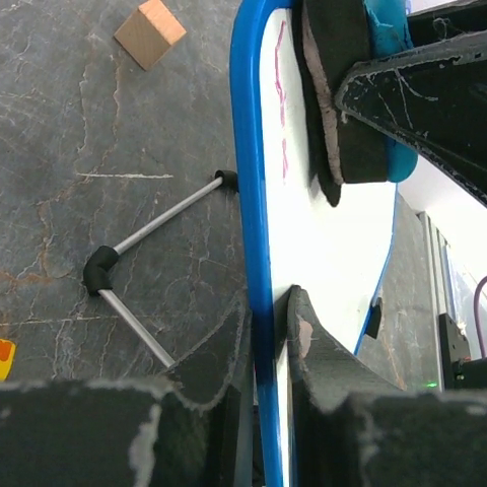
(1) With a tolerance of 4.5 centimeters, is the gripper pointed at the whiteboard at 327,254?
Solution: yes
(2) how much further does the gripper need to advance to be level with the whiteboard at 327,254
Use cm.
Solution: 2.1 centimeters
